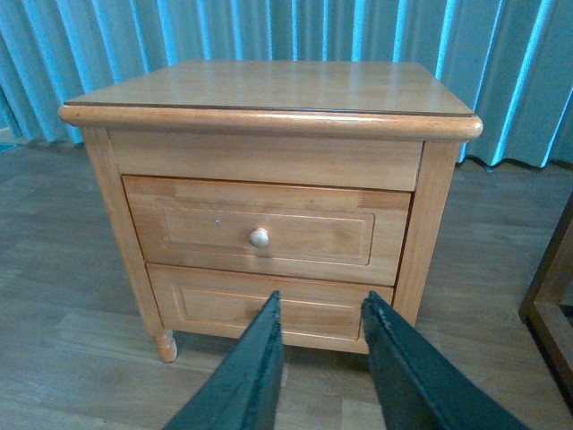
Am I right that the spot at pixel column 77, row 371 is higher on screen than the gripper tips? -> No.
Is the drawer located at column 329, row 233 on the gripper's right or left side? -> Right.
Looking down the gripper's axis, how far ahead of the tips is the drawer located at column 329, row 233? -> 31.9 centimeters.
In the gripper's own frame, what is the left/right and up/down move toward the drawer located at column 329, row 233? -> 4.6 centimeters right and 18.0 centimeters down.
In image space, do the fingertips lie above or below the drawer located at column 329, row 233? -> Below.
